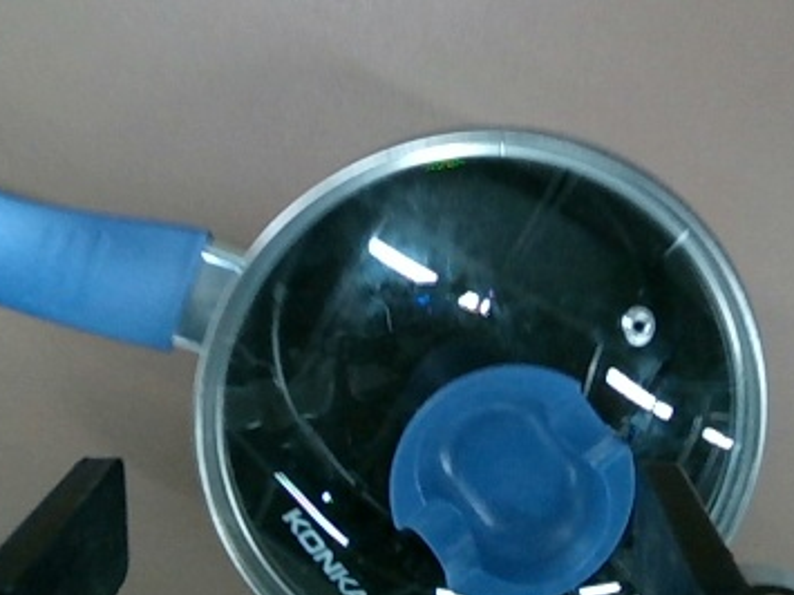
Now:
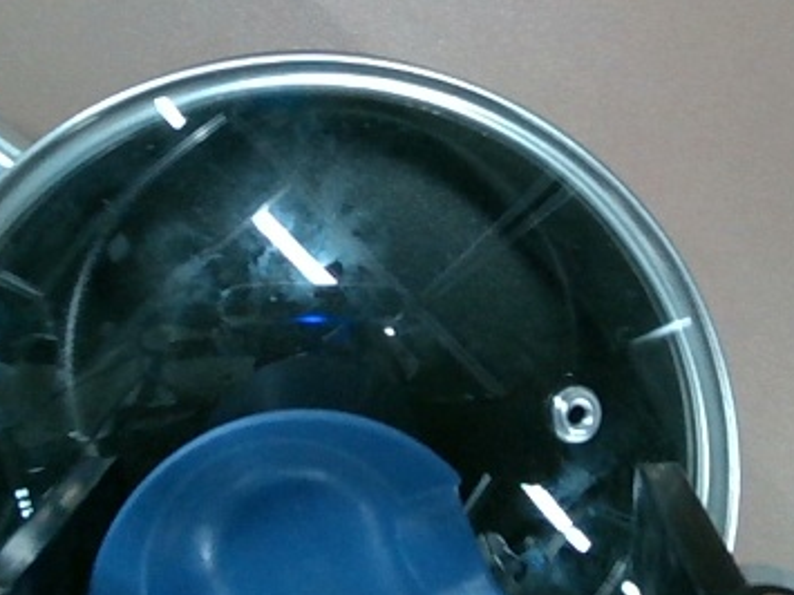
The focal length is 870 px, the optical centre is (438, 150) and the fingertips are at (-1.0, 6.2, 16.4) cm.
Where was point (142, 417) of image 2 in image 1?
[350, 395]
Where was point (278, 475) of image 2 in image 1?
[474, 412]
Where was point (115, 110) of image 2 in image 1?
[291, 222]
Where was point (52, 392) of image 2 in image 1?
[278, 395]
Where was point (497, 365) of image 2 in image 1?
[579, 310]
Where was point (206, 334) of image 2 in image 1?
[374, 335]
